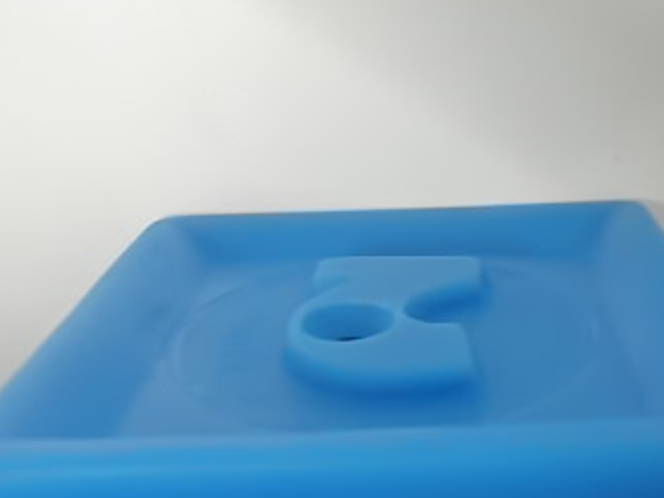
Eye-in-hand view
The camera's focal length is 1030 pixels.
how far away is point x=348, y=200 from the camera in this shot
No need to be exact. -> From where the picture was taken, point x=348, y=200 is about 4 in away.
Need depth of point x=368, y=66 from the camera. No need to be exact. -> The range from the camera to point x=368, y=66 is 4 in.
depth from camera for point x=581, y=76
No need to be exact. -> Along the camera's viewing axis, point x=581, y=76 is 4 in out.
